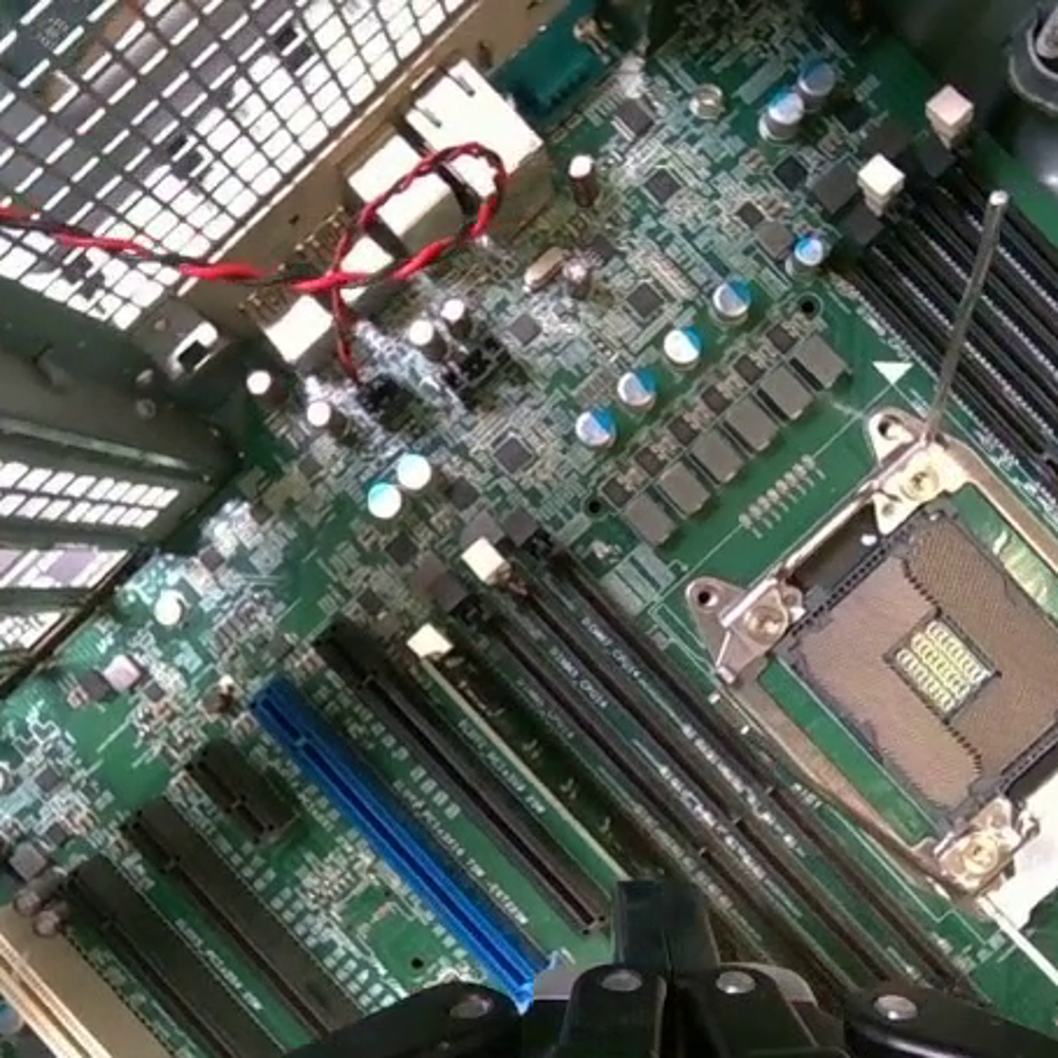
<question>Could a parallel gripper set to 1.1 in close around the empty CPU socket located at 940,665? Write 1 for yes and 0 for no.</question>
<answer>0</answer>
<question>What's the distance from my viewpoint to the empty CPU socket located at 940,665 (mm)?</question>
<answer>Approximately 207 mm.</answer>
